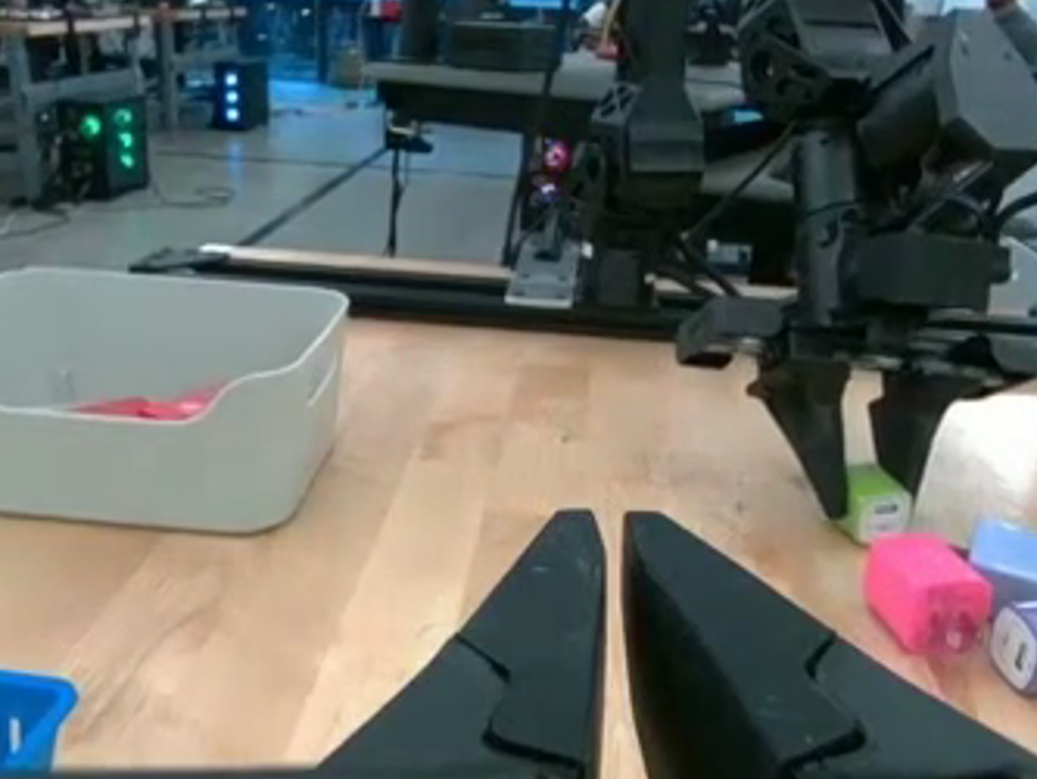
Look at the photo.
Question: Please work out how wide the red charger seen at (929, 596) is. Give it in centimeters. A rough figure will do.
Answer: Around 5 centimeters

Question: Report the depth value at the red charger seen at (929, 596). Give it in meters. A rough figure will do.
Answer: Around 0.42 meters

